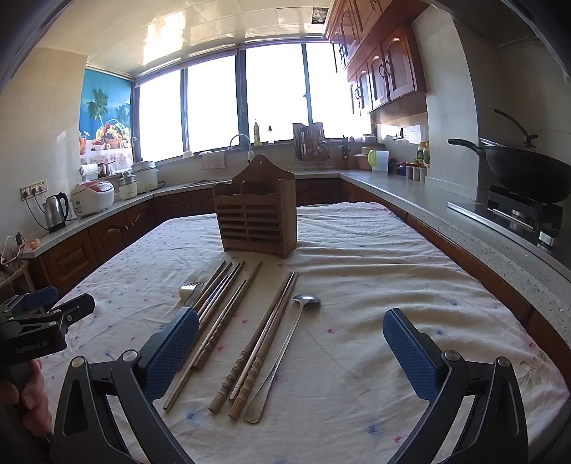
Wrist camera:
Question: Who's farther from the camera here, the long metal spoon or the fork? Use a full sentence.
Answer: Comparing how far the long metal spoon and the fork are from the camera, the farther is the fork.

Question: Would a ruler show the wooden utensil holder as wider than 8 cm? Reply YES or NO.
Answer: YES.

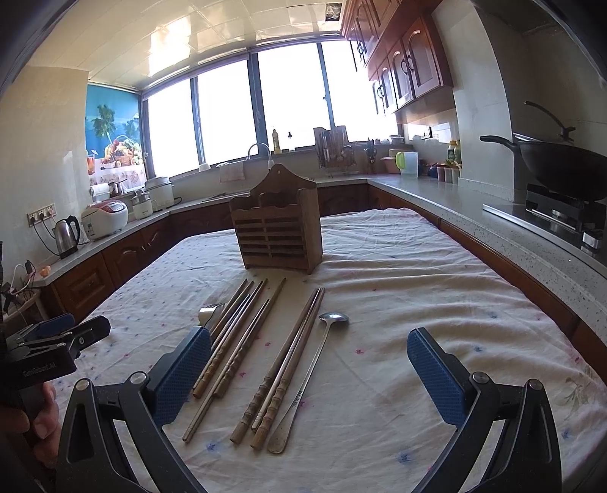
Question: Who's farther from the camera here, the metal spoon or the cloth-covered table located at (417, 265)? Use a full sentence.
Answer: Comparing how far the metal spoon and the cloth-covered table are from the camera, the farther is the cloth-covered table.

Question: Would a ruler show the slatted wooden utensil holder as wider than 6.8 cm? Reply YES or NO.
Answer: YES.

